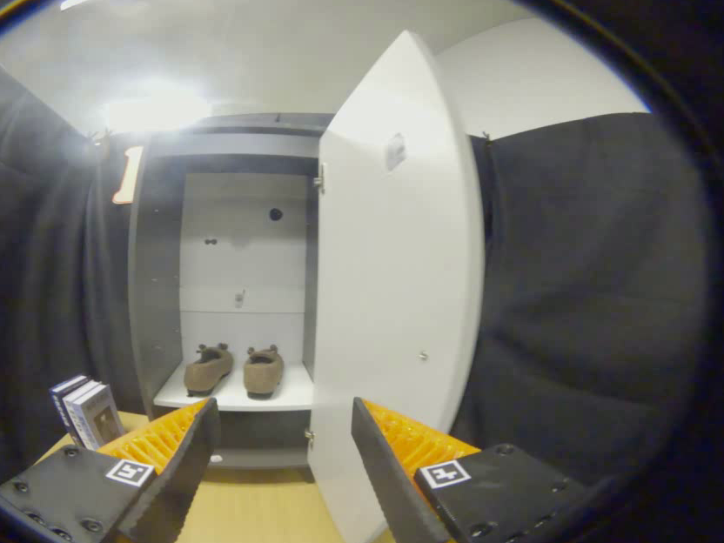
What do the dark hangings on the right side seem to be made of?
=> Black fabric
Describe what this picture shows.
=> A two-fingered gripper with orange and black fingers faces an open cabinet with a pair of brown shoes on a white shelf, with books to the left and dark curtains around it.
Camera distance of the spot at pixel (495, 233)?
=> Roughly 1.034 m
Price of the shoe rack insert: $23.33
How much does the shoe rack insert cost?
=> $23.33
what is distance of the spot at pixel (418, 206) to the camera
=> Roughly 0.231 m
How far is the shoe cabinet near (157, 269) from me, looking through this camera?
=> Roughly 0.484 m
